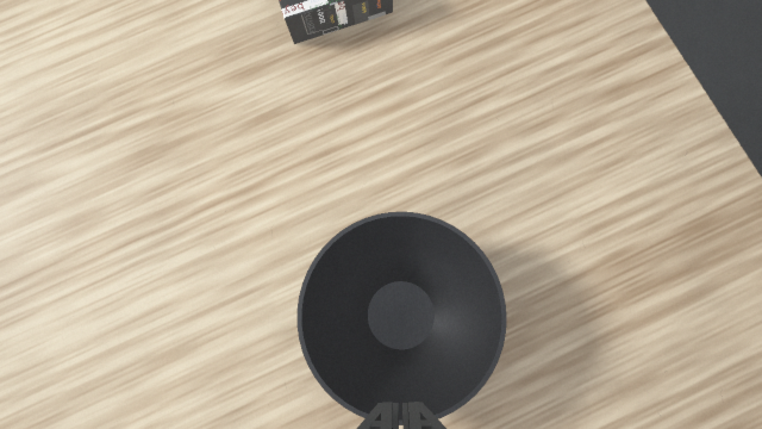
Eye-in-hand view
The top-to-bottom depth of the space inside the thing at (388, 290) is 1.6 in.
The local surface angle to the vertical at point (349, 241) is 25°.
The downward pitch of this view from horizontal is 78°.
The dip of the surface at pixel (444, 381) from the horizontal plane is 54°.
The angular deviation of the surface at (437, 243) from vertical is 34°.
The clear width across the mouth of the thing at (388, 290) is 3.9 in.
